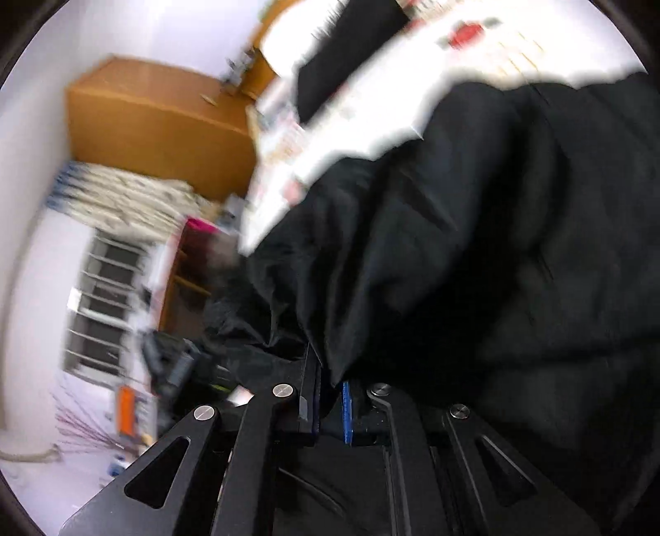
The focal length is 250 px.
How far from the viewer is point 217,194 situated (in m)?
1.709

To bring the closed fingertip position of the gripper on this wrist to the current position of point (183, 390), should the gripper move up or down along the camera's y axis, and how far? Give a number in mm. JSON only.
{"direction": "down", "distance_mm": 64}

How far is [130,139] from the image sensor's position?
1.089m

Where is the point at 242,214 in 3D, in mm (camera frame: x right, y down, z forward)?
(-547, -396, 1525)

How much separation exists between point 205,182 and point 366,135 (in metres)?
1.557

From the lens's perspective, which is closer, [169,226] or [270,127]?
[270,127]

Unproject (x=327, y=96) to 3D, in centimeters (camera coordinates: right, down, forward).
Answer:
(-0.2, -53.6, 61.6)

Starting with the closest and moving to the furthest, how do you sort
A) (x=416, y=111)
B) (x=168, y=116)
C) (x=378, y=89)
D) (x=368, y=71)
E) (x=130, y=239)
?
1. (x=416, y=111)
2. (x=378, y=89)
3. (x=368, y=71)
4. (x=168, y=116)
5. (x=130, y=239)

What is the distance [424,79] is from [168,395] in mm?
555

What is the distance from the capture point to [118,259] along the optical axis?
1321 millimetres

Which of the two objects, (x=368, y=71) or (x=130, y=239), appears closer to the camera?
(x=368, y=71)

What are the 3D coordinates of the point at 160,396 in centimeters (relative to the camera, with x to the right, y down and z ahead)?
(-15.8, 11.3, 18.2)

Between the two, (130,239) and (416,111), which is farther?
(130,239)

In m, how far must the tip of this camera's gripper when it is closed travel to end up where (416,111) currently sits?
0.373

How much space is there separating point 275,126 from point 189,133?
53.7 cm

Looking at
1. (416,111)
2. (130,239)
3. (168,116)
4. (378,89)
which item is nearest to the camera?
(416,111)

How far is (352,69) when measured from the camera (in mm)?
531

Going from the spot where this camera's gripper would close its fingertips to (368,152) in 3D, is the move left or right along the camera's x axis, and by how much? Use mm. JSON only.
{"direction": "right", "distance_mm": 67}

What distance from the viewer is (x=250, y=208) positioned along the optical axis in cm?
111.6

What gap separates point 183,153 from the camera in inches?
51.80

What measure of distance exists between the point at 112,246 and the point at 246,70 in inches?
58.72

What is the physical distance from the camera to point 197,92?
112.7cm

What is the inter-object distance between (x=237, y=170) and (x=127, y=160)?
34.51 inches

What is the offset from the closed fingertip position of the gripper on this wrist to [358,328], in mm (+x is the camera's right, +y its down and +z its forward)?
(11, -16, -32)

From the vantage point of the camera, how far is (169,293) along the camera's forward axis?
3.135ft

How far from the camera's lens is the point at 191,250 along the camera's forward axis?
1163 mm

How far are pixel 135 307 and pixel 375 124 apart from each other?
1.713 m
